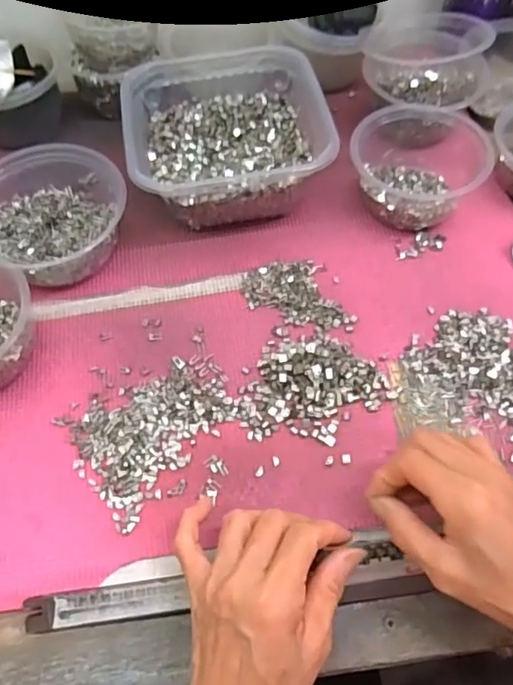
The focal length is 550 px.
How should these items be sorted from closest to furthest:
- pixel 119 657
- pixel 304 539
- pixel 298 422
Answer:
pixel 304 539
pixel 119 657
pixel 298 422

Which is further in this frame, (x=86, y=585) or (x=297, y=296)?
(x=297, y=296)

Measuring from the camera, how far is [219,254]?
0.493m

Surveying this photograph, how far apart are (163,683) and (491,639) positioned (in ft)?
0.659

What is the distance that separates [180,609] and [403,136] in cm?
45.4

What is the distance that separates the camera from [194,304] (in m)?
0.462

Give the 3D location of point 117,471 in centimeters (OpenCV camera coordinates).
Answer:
(-9.8, 9.1, 38.6)

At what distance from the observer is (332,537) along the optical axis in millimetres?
320

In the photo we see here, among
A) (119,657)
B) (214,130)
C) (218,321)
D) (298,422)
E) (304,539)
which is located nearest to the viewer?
(304,539)

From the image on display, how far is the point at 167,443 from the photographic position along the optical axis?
0.395m

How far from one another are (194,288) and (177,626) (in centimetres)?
25.7

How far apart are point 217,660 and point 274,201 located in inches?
13.44

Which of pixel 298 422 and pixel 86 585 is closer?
pixel 86 585

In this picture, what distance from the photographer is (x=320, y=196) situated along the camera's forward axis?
1.686 feet

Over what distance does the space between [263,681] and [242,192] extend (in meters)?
0.347

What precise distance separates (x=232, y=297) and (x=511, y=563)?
28.3cm

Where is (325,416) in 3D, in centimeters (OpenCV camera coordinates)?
(5.1, 5.4, 40.1)

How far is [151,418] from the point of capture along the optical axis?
1.326ft

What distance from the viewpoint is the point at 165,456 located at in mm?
391

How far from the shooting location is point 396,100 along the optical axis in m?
0.506

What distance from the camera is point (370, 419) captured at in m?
0.401

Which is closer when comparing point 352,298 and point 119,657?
point 119,657

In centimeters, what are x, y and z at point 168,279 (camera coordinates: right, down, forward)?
(-7.6, -5.5, 47.8)
